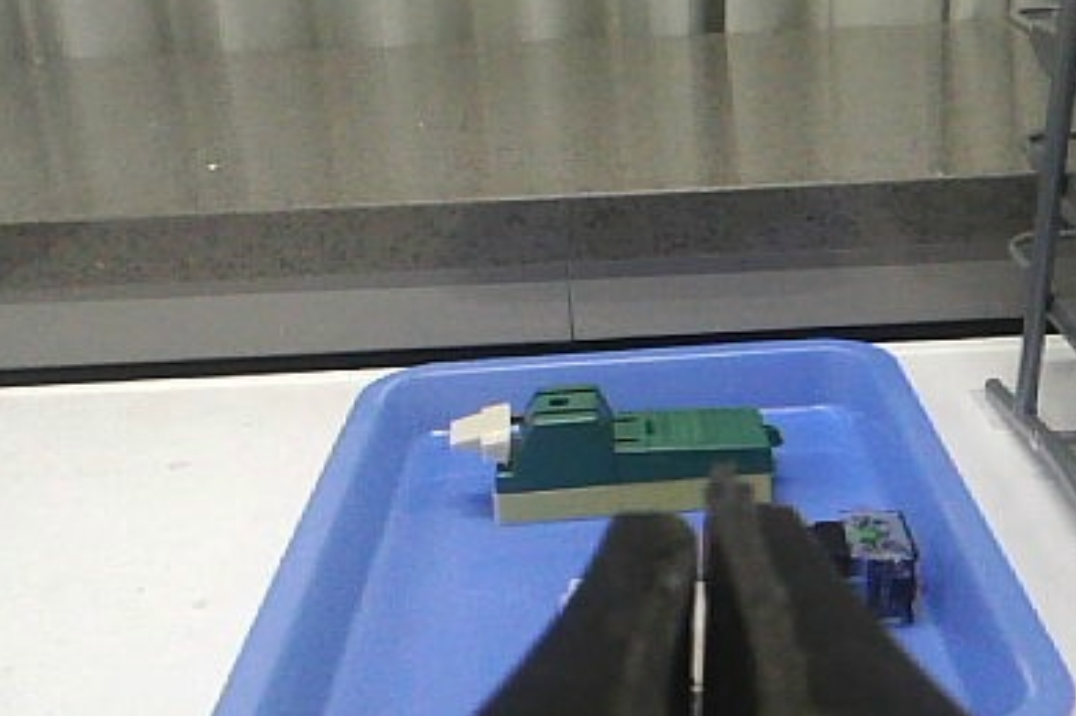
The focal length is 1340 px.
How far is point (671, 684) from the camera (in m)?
0.092
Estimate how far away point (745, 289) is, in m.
0.768
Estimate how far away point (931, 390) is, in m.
0.698
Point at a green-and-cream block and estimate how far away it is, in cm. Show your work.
Position in the image: (632, 456)
Opposite edges: (498, 459), (777, 436)
Size in the image = √((777 − 498)² + (459 − 436)²) = 280 px
Physical size ≈ 12.0 cm
Depth = focal length × physical size / size in the image = 1340 × 12.0 / 280 = 57.4 cm
